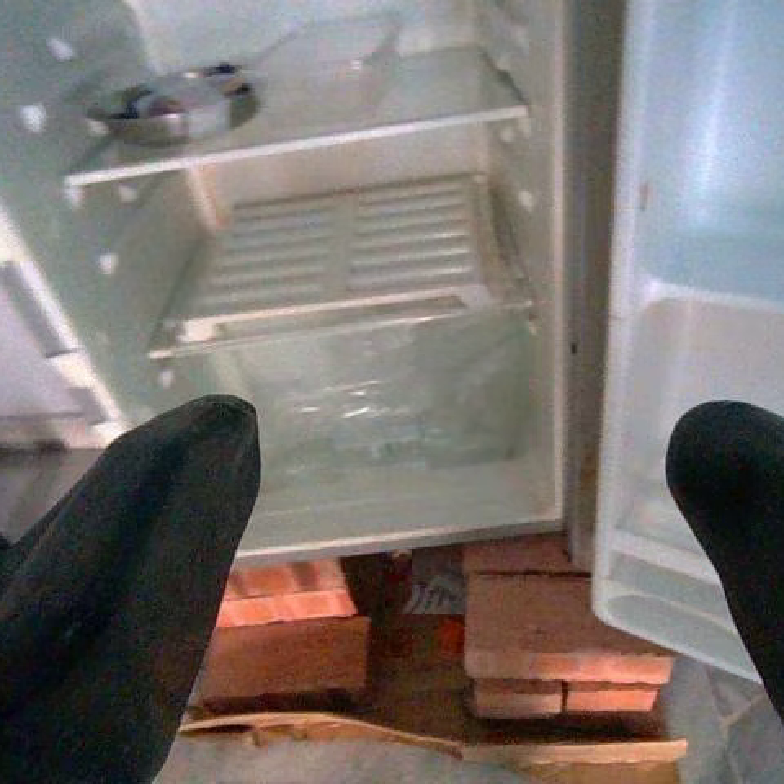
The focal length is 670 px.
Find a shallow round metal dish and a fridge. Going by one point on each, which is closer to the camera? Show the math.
Shallow round metal dish: pixel (180, 106), depth ≈ 49.3 cm
Fridge: pixel (324, 236), depth ≈ 68.5 cm
Comparison: 49.3 < 68.5
Closer to the camera: shallow round metal dish
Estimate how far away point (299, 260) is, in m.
0.657
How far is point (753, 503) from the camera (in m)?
0.082
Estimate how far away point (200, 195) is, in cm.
72.4
